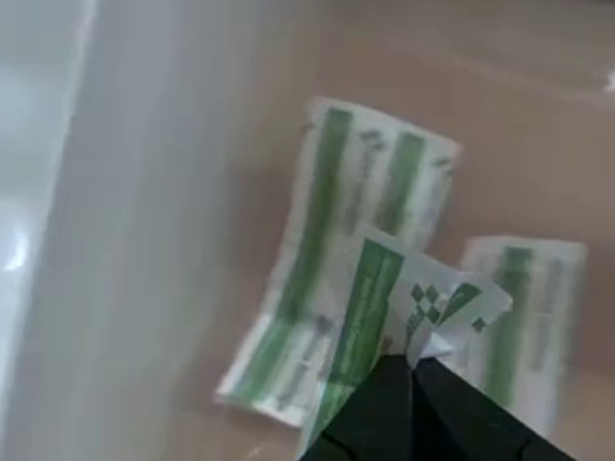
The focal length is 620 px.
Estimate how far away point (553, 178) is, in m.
0.162
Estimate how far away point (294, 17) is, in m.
0.167
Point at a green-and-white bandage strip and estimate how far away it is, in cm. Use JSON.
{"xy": [373, 172], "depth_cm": 16.2}
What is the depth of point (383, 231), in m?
0.151
